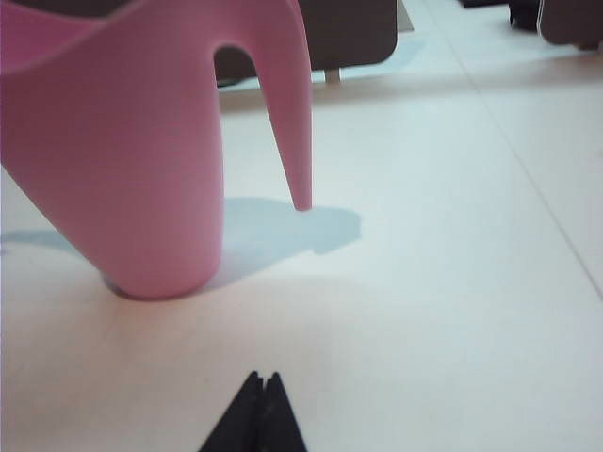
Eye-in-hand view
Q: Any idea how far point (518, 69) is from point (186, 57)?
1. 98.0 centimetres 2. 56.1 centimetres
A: 2.
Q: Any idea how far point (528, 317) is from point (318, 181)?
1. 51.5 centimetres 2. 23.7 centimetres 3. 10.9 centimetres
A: 2.
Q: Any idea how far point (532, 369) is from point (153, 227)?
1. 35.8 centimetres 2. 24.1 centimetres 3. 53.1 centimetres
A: 2.
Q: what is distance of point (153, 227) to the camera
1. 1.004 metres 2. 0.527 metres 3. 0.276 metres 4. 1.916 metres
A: 3.
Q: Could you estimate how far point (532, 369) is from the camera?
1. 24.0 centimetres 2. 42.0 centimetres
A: 1.
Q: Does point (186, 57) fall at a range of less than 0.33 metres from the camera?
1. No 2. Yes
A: 2.
